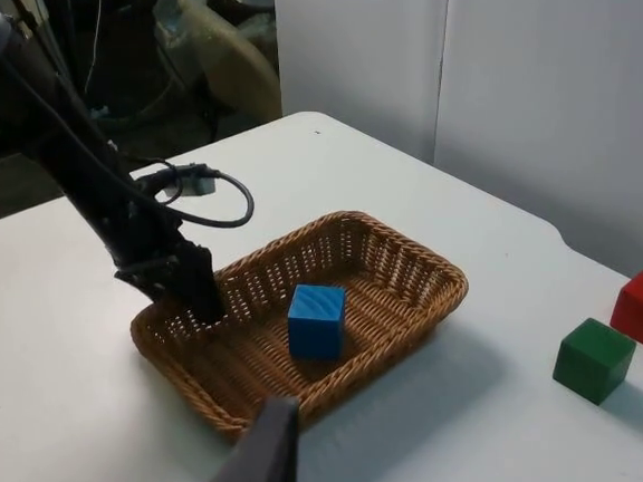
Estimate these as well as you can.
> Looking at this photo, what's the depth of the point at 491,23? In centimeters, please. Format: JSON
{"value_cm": 89.9}
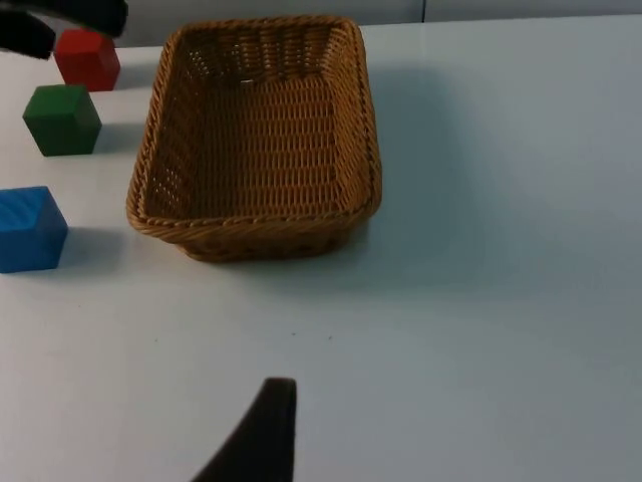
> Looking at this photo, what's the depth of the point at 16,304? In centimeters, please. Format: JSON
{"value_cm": 49.7}
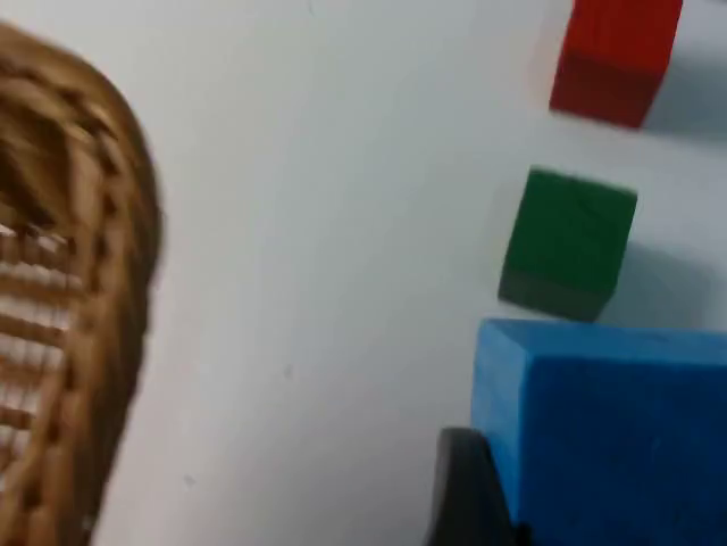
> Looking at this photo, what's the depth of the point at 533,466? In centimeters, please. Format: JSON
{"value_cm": 8.8}
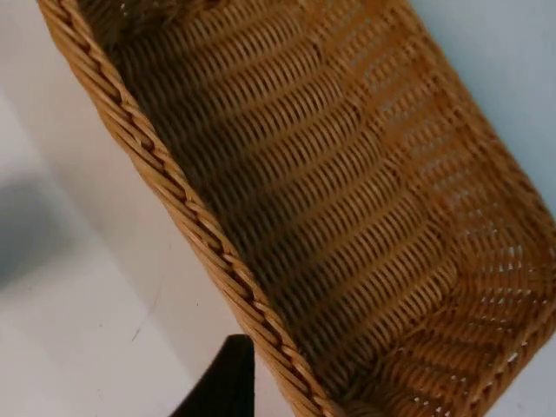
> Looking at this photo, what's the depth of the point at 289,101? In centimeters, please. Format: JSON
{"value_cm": 34.0}
